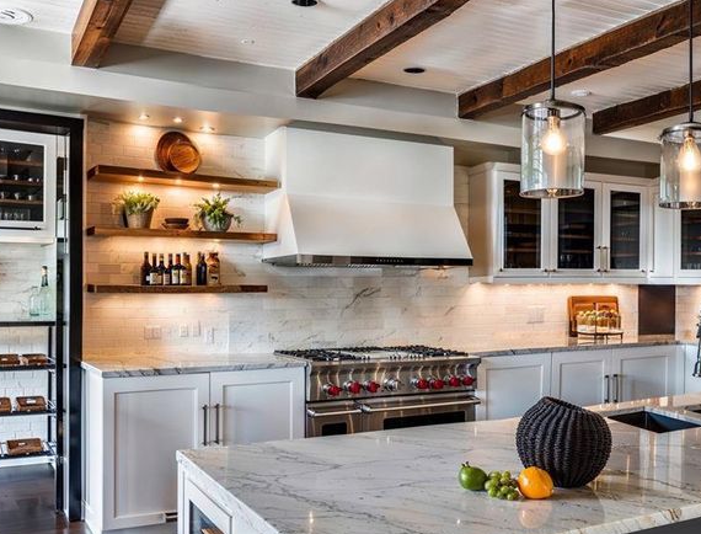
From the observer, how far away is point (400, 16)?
10.7 ft

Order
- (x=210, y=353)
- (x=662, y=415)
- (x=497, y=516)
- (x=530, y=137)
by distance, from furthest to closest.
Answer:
(x=210, y=353)
(x=662, y=415)
(x=530, y=137)
(x=497, y=516)

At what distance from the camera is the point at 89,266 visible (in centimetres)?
446

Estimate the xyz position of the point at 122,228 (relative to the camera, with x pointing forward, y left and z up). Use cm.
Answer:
(432, 134, 22)

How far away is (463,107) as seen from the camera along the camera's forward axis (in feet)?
16.1

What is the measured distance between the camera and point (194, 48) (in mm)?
4041

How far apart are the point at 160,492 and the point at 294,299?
1.65m

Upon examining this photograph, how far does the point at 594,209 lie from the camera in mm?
5900

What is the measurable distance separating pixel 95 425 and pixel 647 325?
4865 mm

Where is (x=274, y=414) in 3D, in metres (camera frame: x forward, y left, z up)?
(4.17, 0.44, -0.85)

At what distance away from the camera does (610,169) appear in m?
6.15

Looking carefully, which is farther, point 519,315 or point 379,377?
point 519,315

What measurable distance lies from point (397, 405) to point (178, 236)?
1676mm

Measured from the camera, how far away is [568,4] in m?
3.38

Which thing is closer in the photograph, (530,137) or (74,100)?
(530,137)

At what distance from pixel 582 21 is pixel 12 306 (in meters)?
4.20

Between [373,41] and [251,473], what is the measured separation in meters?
2.26

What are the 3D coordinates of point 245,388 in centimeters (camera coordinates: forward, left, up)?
(411, 60, -69)

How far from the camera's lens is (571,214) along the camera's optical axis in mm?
5758

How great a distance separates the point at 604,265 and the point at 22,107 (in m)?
4.37

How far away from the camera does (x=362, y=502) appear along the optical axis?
69.1 inches

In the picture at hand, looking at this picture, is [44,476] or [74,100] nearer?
[74,100]

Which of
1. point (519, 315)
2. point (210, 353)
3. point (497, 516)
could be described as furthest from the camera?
point (519, 315)
